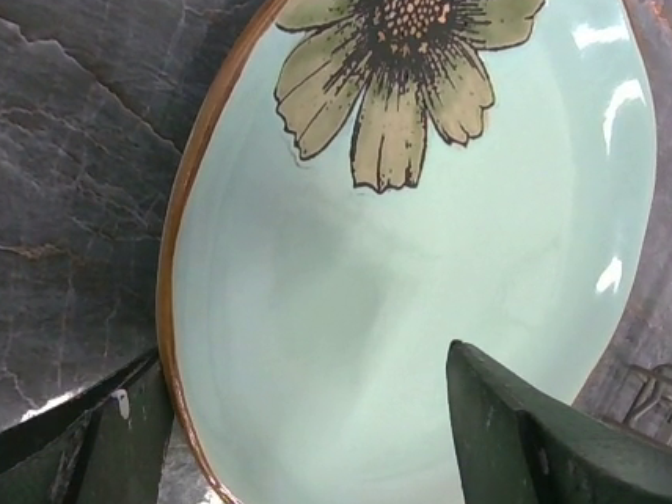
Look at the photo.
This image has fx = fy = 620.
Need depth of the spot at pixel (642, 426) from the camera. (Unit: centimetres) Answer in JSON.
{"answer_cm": 35.5}
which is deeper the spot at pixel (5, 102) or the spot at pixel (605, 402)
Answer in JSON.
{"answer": "spot at pixel (605, 402)"}
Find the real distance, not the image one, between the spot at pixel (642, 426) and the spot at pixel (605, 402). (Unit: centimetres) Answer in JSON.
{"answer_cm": 5.8}
